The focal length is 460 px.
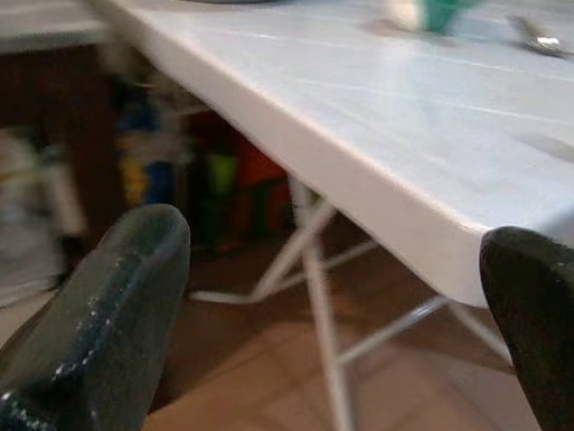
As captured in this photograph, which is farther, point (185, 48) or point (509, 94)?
point (185, 48)

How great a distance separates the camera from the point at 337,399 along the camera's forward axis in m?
0.800

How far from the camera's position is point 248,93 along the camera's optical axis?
1.133ft

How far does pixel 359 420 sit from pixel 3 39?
812mm

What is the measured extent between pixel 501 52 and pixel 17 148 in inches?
35.47

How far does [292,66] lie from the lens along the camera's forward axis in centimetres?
38.1

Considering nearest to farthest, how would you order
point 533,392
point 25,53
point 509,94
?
point 533,392 → point 509,94 → point 25,53

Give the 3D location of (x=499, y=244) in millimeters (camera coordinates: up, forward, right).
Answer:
(-6, 93, 44)

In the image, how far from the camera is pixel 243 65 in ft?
1.252

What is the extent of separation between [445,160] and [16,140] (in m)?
0.923

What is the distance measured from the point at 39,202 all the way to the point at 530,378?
3.351 ft

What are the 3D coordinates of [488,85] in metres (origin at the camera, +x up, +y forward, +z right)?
(0.103, 0.354, 0.160)

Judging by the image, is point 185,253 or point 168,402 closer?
point 185,253

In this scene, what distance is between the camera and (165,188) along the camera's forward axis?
0.922 m

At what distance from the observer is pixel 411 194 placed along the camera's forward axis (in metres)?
0.230

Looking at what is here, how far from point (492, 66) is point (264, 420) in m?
0.737

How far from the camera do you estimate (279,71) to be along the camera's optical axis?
370 mm

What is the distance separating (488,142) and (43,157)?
94.2 cm

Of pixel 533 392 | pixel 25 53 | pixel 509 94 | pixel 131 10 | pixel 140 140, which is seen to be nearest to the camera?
pixel 533 392

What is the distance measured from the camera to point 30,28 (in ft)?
1.473

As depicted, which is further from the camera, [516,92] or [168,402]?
[168,402]

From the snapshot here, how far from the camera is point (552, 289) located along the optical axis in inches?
2.89

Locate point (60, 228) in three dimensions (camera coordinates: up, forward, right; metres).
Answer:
(-0.026, 0.896, -0.434)
